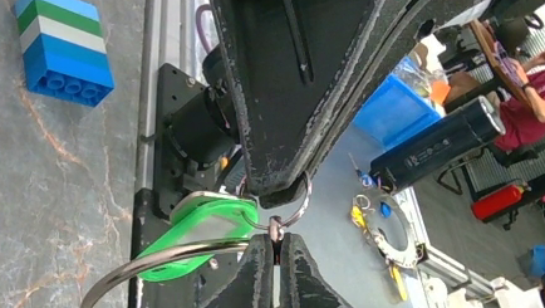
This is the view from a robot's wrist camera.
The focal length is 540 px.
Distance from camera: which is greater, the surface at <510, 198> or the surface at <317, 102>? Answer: surface at <510, 198>
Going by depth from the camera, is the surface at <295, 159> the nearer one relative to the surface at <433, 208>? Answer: Yes.
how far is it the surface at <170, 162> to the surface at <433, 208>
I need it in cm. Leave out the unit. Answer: 324.3
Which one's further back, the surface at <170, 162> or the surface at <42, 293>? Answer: surface at <170, 162>
